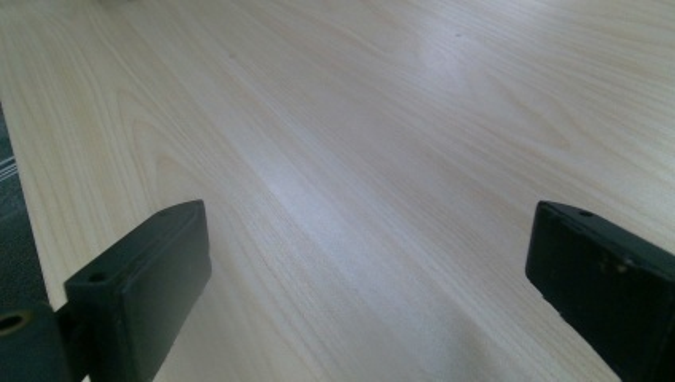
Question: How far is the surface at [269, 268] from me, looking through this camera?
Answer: About 15.1cm

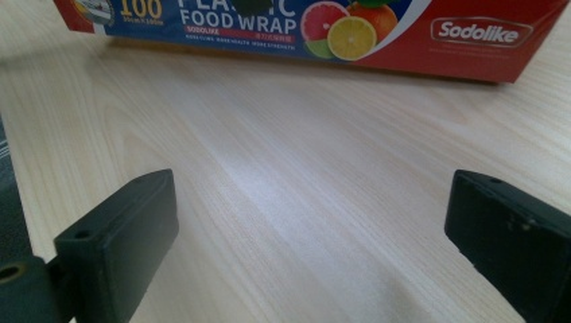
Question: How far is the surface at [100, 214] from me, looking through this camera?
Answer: About 6.5cm

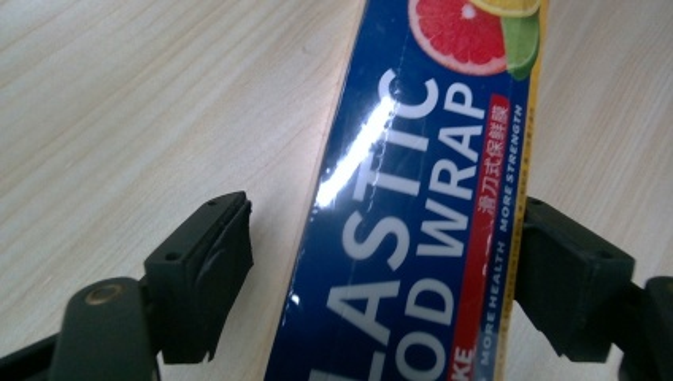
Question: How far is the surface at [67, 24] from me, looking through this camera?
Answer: About 12.1cm

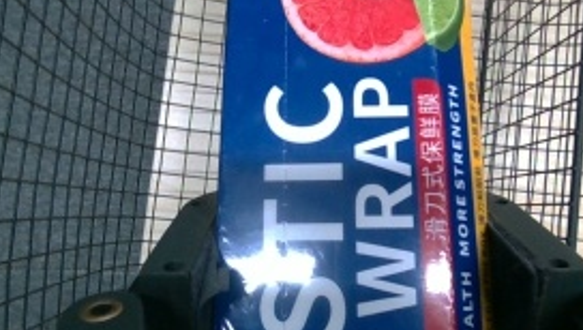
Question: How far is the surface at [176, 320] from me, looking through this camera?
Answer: About 7.1cm

